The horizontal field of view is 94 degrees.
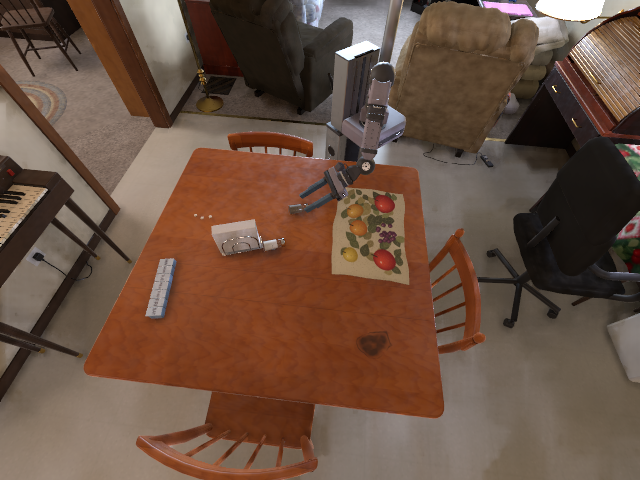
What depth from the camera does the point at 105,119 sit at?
8.913 feet

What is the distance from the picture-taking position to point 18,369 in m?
1.541

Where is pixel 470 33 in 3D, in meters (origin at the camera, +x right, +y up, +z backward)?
(0.824, 1.131, -1.627)

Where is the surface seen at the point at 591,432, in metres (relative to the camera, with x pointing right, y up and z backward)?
(1.338, -0.948, -1.465)

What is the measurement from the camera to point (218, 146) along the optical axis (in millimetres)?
2556

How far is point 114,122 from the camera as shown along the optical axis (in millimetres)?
2696

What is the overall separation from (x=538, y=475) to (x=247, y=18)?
3.076 metres

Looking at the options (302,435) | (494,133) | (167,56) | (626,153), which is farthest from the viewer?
(494,133)

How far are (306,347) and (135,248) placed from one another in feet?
5.264

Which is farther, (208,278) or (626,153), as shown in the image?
(626,153)

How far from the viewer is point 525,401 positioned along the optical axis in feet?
5.028

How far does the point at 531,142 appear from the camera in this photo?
263.9cm

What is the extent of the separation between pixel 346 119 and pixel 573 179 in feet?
3.236

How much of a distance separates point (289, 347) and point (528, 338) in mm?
1534

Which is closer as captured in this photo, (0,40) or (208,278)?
(208,278)

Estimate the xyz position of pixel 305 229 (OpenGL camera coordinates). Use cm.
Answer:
(-5.7, 4.2, -117.6)

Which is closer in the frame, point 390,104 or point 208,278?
point 208,278

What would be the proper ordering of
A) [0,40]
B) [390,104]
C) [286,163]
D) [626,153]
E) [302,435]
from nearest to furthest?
[302,435], [286,163], [626,153], [390,104], [0,40]

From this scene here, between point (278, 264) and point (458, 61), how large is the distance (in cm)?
167.2

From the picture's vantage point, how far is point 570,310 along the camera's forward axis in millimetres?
1814

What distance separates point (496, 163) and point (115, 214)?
302.1cm

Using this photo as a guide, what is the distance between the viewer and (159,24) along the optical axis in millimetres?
2394

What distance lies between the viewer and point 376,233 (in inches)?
46.15
